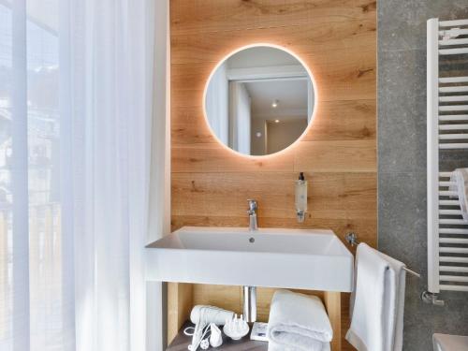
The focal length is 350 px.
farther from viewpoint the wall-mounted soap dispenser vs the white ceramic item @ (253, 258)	The wall-mounted soap dispenser.
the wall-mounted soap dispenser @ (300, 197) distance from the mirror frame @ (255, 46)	0.76 m.
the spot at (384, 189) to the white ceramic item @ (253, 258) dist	0.73 m.
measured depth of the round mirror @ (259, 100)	1.70 m.
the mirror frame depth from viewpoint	1.68 m.
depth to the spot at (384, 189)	1.56 m.
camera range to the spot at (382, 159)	1.57 m.
